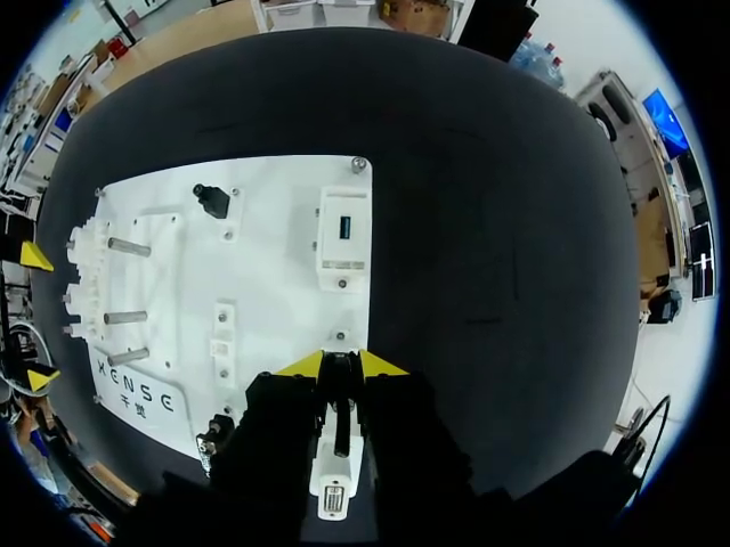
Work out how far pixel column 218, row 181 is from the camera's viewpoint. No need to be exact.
15 centimetres
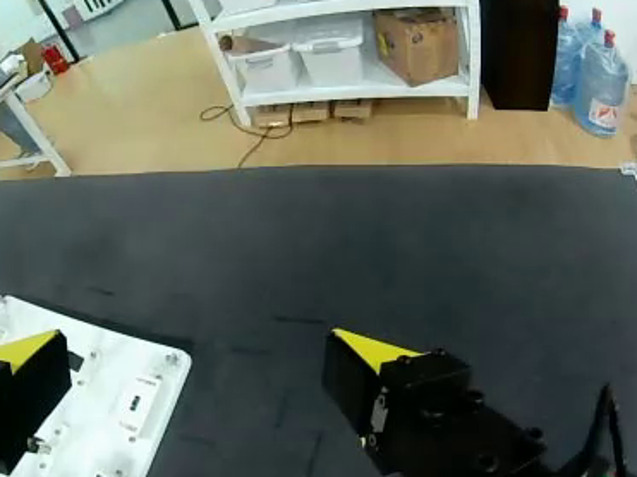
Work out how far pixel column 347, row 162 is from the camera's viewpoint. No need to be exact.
139 centimetres
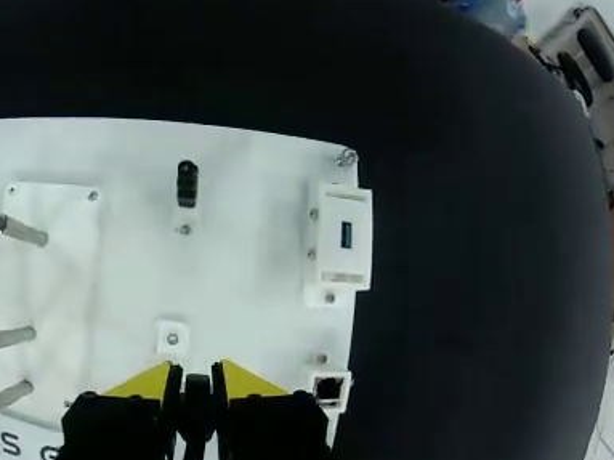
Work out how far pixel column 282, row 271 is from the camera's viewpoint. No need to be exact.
16 centimetres
